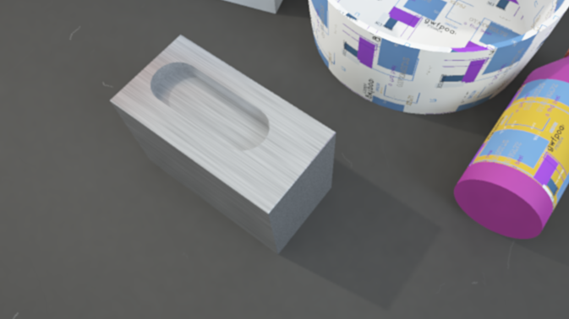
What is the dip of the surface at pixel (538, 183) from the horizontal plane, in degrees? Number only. 21
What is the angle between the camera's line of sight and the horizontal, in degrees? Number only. 63
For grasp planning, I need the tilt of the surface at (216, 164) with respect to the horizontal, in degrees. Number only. 0
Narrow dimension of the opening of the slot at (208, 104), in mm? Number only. 30
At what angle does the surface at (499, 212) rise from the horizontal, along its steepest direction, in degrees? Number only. 90
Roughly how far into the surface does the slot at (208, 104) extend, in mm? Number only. 11
